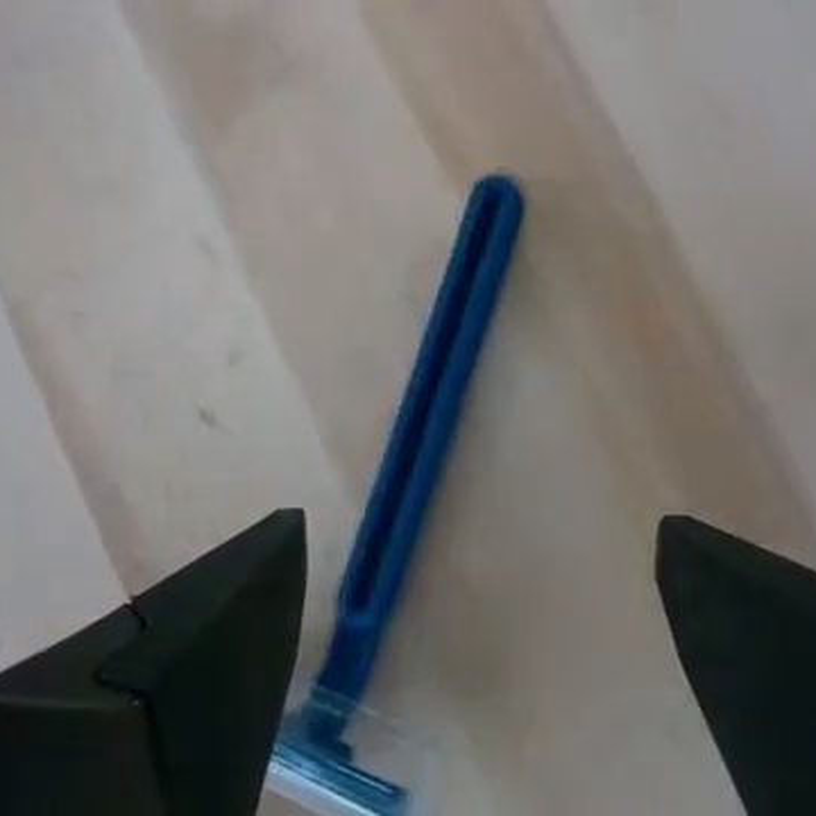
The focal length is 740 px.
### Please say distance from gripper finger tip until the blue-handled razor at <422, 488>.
Close to 1.9 cm.

